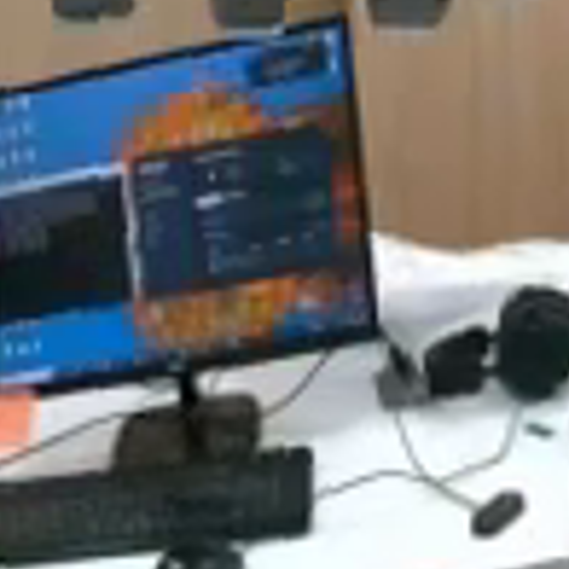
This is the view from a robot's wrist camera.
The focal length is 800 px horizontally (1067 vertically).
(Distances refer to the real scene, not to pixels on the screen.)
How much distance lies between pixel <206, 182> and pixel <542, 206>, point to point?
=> 198.4 cm
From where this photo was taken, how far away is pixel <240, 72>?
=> 106.0 cm
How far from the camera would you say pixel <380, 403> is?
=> 112.1 cm
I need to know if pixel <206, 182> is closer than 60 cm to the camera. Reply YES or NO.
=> NO
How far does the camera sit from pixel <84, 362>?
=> 107.0 cm
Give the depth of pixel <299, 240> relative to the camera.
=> 106.2 cm
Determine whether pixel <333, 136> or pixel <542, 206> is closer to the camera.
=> Pixel <333, 136>
